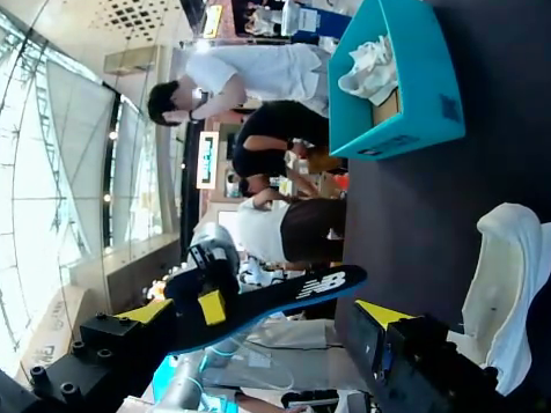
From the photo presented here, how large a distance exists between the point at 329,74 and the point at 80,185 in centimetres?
544.5

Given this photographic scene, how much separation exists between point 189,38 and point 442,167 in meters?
6.630

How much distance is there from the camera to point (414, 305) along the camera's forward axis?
42.3cm

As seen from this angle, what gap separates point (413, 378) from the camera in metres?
0.053

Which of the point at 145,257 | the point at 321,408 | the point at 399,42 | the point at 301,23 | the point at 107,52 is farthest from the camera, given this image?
the point at 145,257

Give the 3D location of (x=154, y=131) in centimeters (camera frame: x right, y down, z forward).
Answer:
(-335.4, -214.4, 600.2)

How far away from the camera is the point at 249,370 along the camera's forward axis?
32.22 inches

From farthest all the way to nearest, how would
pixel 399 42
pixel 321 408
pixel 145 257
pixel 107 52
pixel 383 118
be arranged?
pixel 145 257 > pixel 107 52 > pixel 321 408 > pixel 383 118 > pixel 399 42

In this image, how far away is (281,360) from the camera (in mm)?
891

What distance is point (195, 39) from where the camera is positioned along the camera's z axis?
16.019 ft

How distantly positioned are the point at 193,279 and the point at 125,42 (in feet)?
22.212

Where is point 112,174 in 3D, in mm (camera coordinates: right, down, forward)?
(-3915, -828, 4921)

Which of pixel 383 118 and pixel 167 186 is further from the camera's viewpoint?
pixel 167 186

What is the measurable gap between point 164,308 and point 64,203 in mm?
5396

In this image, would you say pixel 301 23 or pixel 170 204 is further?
pixel 170 204

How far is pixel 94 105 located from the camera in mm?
4115

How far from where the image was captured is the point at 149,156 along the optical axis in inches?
243.84

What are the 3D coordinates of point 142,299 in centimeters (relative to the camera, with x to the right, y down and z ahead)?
(-359.0, 250.1, 557.7)

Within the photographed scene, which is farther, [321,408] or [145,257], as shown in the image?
[145,257]

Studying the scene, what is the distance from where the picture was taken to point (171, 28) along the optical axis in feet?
14.740

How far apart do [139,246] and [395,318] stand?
6969mm

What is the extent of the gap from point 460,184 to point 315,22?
296.6 centimetres

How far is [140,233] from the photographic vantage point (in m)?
5.930
